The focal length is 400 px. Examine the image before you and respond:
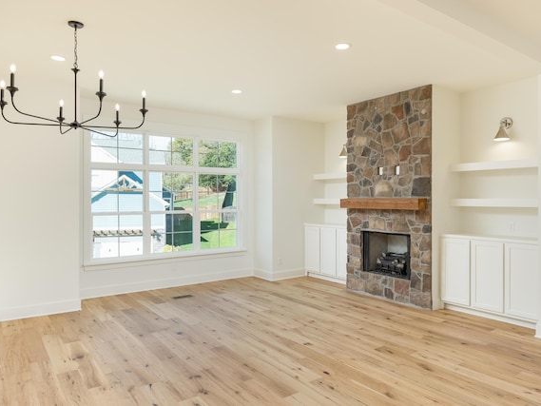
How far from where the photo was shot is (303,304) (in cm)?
531

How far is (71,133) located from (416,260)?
470 centimetres

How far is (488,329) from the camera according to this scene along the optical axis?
4.30 m

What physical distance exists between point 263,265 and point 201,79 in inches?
139

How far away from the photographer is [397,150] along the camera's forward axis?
5356 mm

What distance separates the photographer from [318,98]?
18.6ft

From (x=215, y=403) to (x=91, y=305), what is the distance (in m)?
3.24

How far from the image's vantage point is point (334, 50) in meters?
3.84

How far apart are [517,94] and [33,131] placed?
5885 millimetres

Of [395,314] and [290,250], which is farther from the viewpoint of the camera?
[290,250]

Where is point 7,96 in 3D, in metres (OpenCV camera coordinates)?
(-3.06, -1.24, 4.67)

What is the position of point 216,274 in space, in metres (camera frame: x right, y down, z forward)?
(-0.94, 1.24, 6.90)

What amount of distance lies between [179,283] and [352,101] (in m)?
3.95

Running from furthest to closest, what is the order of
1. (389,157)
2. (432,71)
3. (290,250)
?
1. (290,250)
2. (389,157)
3. (432,71)

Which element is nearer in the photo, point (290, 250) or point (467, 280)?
point (467, 280)

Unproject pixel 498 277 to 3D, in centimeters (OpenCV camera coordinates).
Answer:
(262, 85, 451)

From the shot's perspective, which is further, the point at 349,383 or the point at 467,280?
the point at 467,280

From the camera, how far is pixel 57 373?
10.7 ft

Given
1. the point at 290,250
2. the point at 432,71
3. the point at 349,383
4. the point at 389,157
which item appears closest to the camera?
the point at 349,383

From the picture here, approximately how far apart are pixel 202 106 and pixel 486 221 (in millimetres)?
4353

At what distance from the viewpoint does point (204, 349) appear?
3762 mm

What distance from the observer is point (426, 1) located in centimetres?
265

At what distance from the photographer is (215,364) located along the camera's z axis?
3.42 metres
